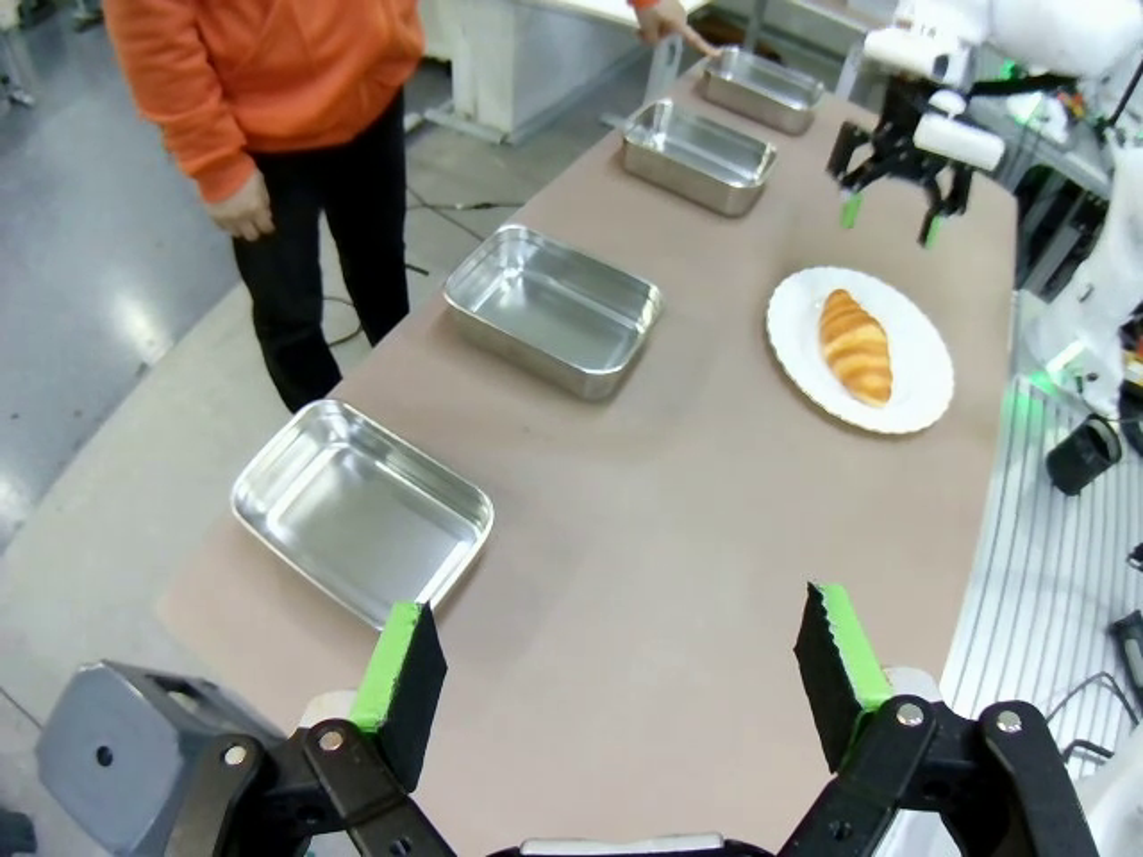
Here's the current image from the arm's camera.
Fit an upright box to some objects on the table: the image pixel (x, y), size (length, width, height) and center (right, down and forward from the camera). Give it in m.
- silver metal tray: [374, 522], [0.178, 0.126, 0.048], [-0.163, 0.066, 0.479] m
- silver metal tray: [570, 318], [0.186, 0.135, 0.053], [-0.022, -0.108, 0.598] m

